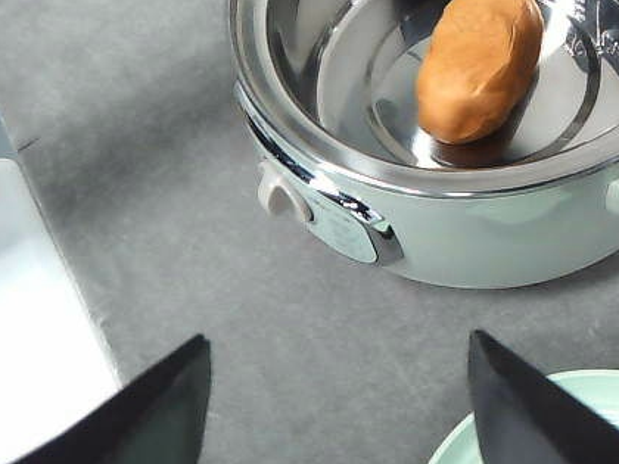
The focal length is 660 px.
Compare pixel (563, 410) with pixel (46, 109): which one is closer to the camera?

pixel (563, 410)

Report the depth value at pixel (130, 450). Measure in mm. Roughly is fine.

around 88 mm

what is distance of pixel (544, 74) to the camera
Measure in mm. Roughly is fine.

around 378 mm

